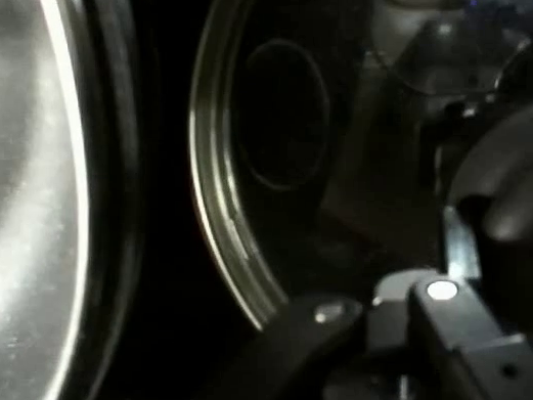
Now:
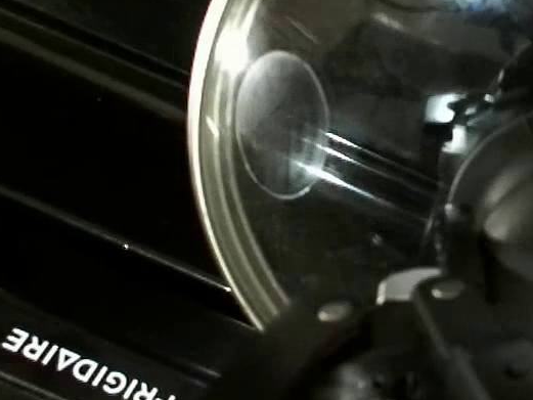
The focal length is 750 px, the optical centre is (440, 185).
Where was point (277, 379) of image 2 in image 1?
on the gripper
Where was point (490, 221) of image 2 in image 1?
moved
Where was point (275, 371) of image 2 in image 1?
on the gripper
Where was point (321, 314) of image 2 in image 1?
on the gripper
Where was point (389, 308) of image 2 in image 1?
on the gripper
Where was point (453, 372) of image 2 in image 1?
on the gripper
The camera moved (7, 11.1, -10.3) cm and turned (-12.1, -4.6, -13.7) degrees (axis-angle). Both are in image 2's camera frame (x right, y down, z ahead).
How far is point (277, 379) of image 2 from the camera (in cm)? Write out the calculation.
Same point in image 1: it moves with the camera, so can't triangulate
Depth ≈ 10.3 cm
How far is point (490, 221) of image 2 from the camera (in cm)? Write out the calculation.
Same point in image 1: it moved, so can't triangulate
Depth ≈ 15.7 cm
